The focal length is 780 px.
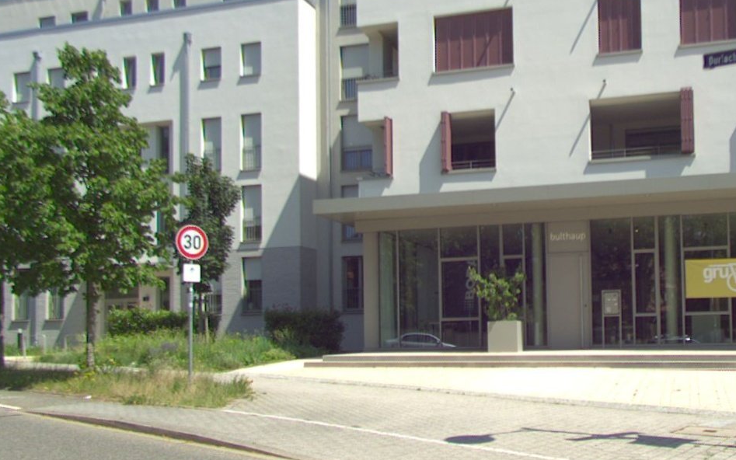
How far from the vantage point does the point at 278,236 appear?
3188 cm

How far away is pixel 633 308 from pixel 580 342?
167 cm

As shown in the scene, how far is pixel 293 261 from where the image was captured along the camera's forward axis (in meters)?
31.5

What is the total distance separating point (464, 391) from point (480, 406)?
7.90 feet

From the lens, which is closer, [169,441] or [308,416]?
[169,441]

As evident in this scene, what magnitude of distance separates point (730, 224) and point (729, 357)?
4.63 metres

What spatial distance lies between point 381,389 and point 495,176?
29.4 feet

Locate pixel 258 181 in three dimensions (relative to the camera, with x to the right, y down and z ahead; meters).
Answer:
(-4.28, -1.85, 32.58)

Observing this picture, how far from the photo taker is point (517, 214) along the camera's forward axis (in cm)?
2140

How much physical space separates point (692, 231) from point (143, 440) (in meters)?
19.1

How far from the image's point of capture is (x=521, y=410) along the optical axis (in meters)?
11.2

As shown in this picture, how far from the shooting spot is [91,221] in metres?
17.0

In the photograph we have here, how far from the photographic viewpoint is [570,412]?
10.7 metres

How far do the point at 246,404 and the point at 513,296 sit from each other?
9.43 metres

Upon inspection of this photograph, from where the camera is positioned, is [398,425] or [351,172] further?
[351,172]

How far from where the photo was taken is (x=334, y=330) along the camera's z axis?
26.7 m

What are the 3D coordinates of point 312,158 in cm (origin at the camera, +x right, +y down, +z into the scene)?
(-216, -283, 3318)

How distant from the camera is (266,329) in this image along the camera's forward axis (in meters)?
27.2

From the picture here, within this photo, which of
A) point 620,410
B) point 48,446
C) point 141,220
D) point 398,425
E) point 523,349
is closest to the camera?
point 48,446

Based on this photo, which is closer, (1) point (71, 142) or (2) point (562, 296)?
(1) point (71, 142)

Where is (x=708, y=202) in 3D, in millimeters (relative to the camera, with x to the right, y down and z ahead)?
(8900, -758, 19457)

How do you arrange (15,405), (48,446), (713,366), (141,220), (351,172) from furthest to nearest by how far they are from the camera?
(351,172)
(141,220)
(713,366)
(15,405)
(48,446)

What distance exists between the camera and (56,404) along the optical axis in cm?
1390
